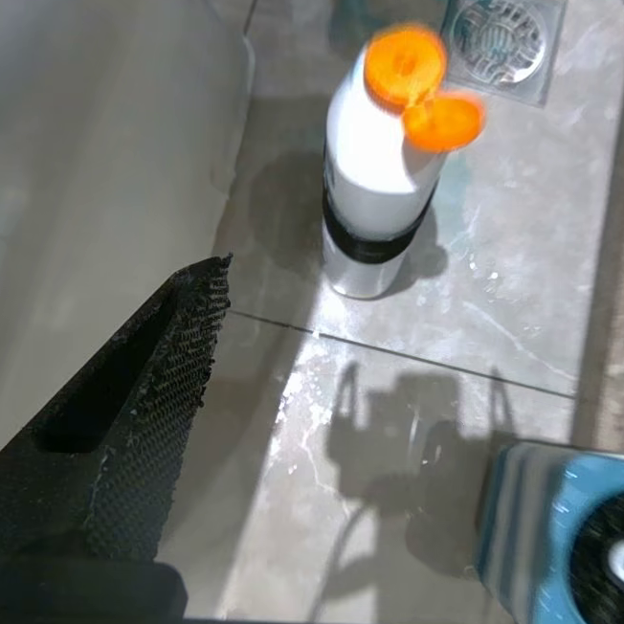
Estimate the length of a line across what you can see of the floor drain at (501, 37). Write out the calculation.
Physical span ≈ 10.2 cm
Opposite edges: (444, 21), (555, 53)
Span in the image = √((555 - 444)² + (53 - 21)²) = 116 px
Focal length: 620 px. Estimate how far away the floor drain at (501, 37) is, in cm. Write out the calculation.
Depth = focal length × physical span / span in the image = 620 × 10.2 / 116 = 54.5 cm
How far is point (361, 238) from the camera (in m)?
0.362
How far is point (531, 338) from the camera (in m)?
0.498
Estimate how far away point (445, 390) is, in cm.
49.6
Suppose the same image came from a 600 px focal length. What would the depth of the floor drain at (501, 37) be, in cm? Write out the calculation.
Depth = focal length × physical span / span in the image = 600 × 10.2 / 116 = 52.8 cm
